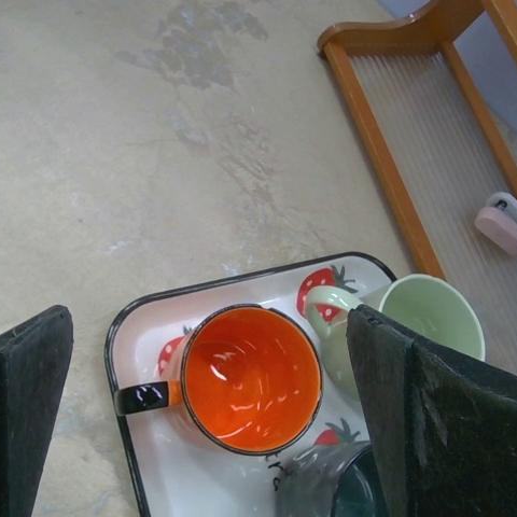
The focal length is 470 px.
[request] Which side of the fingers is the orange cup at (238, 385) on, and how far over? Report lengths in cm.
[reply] 2.0 centimetres right
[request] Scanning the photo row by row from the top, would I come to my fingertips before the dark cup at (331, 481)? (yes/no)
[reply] yes
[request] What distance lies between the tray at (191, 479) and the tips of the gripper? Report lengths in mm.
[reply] approximately 221 millimetres
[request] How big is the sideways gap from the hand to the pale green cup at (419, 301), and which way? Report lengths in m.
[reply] 0.157 metres right
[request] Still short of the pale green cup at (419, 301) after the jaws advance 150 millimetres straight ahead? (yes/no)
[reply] no
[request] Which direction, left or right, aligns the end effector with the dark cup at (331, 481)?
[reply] right
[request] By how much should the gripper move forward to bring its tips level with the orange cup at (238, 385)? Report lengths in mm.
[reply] approximately 67 millimetres
